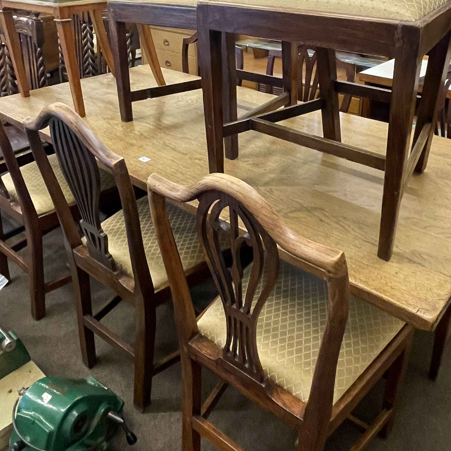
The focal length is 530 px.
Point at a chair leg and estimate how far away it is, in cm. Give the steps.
Location: (397, 141)
Opposite edges: (385, 259), (410, 41)
Size in the image = √((410 - 385)² + (259 - 41)²) = 219 px
Actual size ≈ 44.9 cm
Distance from the camera = focal length × actual size / size in the image = 530 × 44.9 / 219 = 108.7 cm
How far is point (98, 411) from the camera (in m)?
1.410
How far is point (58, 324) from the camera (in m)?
1.928
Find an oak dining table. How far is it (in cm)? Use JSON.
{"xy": [323, 190], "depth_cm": 145.8}
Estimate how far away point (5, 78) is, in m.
2.586
